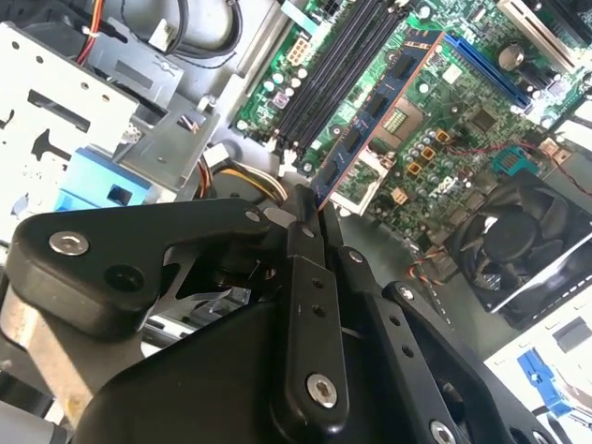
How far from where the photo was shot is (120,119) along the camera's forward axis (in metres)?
0.180

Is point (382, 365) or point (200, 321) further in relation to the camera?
point (200, 321)

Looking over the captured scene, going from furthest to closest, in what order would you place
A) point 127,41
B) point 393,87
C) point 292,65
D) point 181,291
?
point 292,65 → point 127,41 → point 393,87 → point 181,291

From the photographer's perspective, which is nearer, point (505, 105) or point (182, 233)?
point (182, 233)

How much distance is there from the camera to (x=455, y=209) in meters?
0.381

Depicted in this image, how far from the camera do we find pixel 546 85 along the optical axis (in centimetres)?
31.5

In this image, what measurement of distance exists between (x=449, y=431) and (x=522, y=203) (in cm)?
27.4

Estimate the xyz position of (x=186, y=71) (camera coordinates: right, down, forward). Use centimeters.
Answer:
(-9.4, -12.9, 31.7)

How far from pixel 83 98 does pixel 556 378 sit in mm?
447

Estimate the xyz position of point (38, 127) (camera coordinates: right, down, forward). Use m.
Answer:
(-0.128, -0.047, 0.182)

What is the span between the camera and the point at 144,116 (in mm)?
317

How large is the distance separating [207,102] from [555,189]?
0.952 ft

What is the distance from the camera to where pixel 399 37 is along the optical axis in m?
0.297

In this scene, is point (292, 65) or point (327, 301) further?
point (292, 65)

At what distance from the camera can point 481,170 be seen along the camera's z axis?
14.09 inches

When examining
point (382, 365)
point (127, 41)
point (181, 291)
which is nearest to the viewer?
point (382, 365)

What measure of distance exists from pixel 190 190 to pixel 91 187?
115mm

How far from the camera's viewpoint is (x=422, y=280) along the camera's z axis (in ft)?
1.131

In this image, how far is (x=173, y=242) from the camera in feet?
0.270

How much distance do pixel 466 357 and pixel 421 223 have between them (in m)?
0.305

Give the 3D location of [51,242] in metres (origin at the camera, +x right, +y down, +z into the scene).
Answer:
(-0.045, 0.004, 0.068)

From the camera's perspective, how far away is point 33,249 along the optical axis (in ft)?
0.211

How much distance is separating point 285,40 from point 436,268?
0.245m
